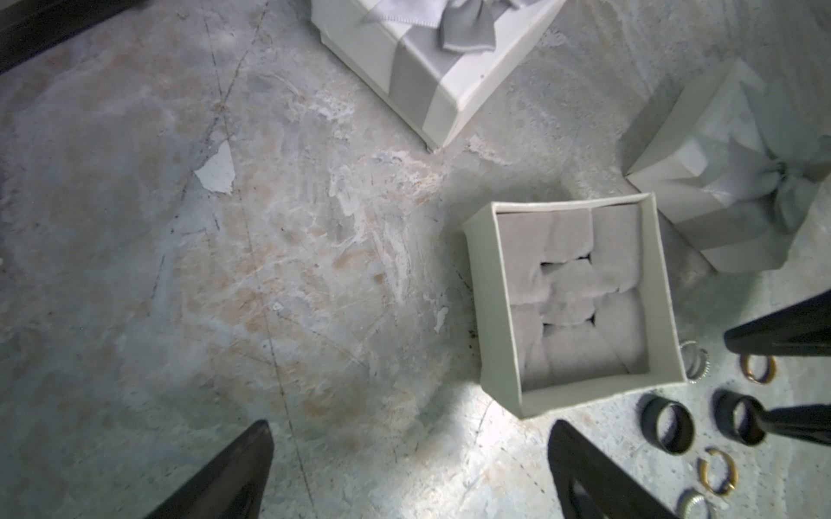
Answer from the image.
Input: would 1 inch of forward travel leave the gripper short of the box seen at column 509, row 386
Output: no
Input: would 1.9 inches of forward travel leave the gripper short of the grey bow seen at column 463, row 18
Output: yes
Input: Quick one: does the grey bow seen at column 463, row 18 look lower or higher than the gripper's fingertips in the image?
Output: higher
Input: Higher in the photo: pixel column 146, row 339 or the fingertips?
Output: pixel column 146, row 339
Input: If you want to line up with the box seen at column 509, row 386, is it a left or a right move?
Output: right
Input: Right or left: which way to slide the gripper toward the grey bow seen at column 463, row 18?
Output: right
